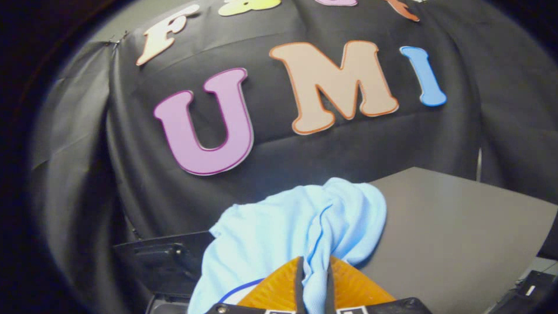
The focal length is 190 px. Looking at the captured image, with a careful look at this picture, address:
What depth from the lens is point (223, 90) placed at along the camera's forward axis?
1.581 ft

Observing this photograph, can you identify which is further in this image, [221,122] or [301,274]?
[221,122]

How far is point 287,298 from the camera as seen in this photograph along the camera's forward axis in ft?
0.231

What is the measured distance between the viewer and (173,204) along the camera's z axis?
0.558 m

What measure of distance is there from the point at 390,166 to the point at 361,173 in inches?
3.87

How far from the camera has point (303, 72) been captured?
0.461 m

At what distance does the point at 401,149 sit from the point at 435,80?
352 millimetres

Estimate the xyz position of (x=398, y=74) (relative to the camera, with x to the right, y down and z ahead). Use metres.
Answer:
(0.348, -0.316, 0.463)

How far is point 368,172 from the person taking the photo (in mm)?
496

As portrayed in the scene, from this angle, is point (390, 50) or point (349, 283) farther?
point (390, 50)

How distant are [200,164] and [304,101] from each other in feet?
1.143

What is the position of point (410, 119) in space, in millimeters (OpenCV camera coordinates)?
(388, -146, 475)

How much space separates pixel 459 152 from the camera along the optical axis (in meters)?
0.471

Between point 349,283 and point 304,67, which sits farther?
point 304,67

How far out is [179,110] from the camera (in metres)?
0.503

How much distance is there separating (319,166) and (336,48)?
1.308 feet

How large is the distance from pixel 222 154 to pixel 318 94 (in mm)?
312

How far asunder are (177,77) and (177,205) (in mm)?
465

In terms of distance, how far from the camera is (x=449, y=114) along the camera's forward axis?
465 mm

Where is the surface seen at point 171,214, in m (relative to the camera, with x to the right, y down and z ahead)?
(-0.381, 0.204, 0.563)

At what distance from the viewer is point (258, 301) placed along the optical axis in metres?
0.067
